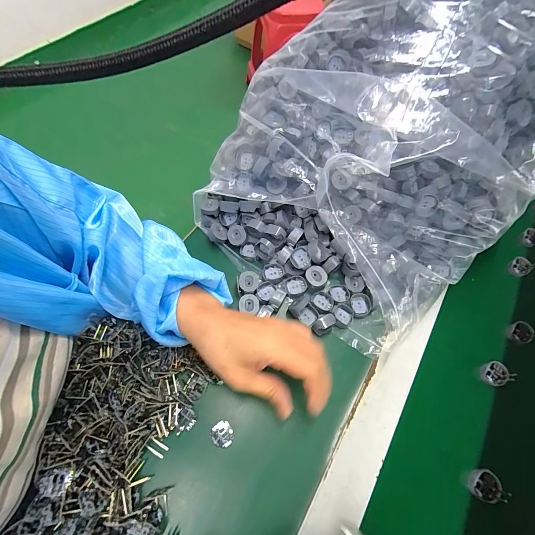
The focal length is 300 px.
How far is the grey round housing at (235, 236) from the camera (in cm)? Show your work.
Edge pixels: (236, 224), (236, 246)
Real span: about 3.1 cm
Span in the image = 246 - 224 = 22 px
Distance from the camera = focal length * real span / span in the image = 300 * 3.1 / 22 = 42.3 cm
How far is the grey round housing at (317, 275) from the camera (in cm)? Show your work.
Edge pixels: (305, 276), (327, 276)
Real span: about 2.9 cm
Span in the image = 327 - 305 = 22 px
Distance from the camera = focal length * real span / span in the image = 300 * 2.9 / 22 = 39.5 cm
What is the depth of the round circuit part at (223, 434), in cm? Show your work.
Edge pixels: (222, 419), (222, 448)
Real span: about 3.0 cm
Span in the image = 448 - 419 = 29 px
Distance from the camera = focal length * real span / span in the image = 300 * 3.0 / 29 = 31.0 cm
